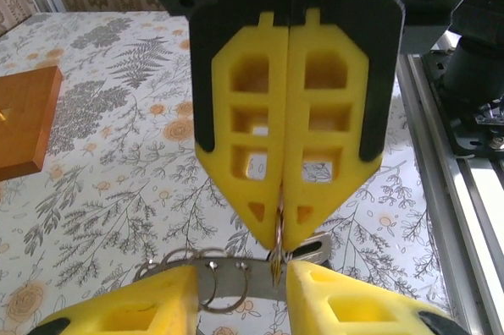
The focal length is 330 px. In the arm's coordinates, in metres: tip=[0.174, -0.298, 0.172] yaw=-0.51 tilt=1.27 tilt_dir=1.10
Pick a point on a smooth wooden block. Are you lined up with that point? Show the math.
Smooth wooden block: at (0, 150)
Where the gripper would land if lowered straight down: (245, 295)
Error right in the picture ≈ -0.282 m
Error up in the picture ≈ 0.227 m
Picture right, in the arm's axes = (cos(yaw), sin(yaw)) = (cos(-0.51), sin(-0.51)) = (0.873, -0.488)
Picture up, in the arm's axes = (-sin(yaw), cos(yaw)) = (0.488, 0.873)
Move = error right × picture right + error up × picture up = -0.282 × (0.873, -0.488) + 0.227 × (0.488, 0.873) = (-0.135, 0.336) m
Goal = tip + move = (0.174, -0.298) + (-0.135, 0.336) = (0.039, 0.038) m
Distance to move = √((-0.135)² + 0.336²) = 0.362 m
Lined up (within 0.02 m)? 0.362 ≥ 0.02, so no
